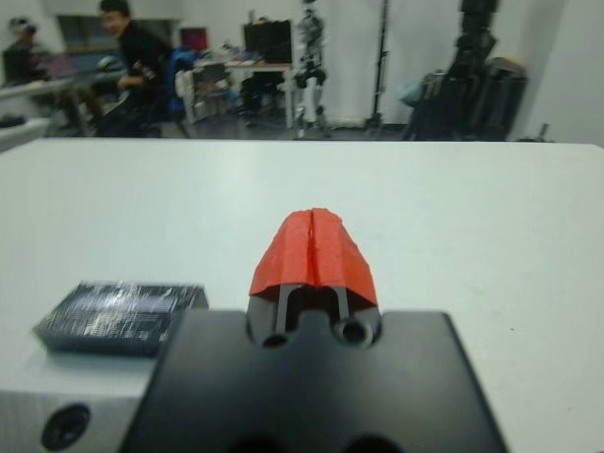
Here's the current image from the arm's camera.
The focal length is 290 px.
> What depth would a depth sensor at the camera report for the spot at [274, 146]?
0.7 meters or so.
> How do the spot at [456, 71] and the spot at [338, 32] compare, which is closer to the camera?
The closer one is the spot at [456, 71].
> So is the spot at [348, 24] further from the camera than 5 meters, would you say? Answer yes or no.
No.
